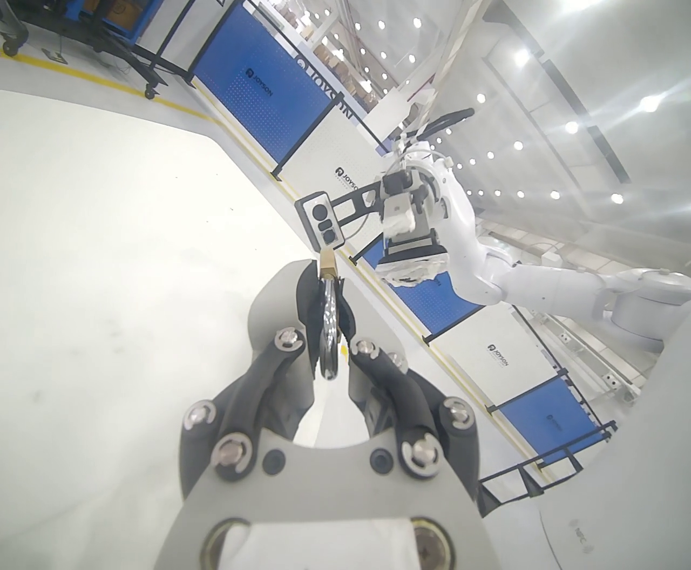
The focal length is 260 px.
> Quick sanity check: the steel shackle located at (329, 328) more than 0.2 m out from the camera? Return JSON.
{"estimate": false}
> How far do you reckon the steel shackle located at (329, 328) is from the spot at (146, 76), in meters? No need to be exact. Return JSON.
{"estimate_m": 2.9}
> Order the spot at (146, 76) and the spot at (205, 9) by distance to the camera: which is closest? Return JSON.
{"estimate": "spot at (146, 76)"}
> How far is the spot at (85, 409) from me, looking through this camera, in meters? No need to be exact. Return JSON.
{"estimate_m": 0.2}
